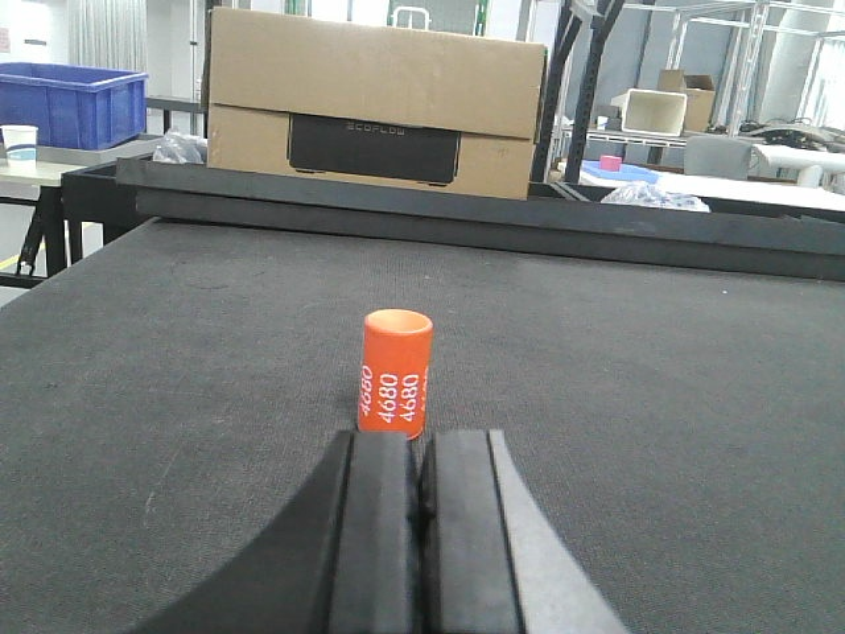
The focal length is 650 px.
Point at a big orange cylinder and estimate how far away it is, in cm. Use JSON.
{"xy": [398, 336], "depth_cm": 41.2}
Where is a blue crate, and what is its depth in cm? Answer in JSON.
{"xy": [83, 108], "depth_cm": 133.5}
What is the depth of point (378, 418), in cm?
42.3
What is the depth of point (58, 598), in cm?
28.9
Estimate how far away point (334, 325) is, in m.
0.62
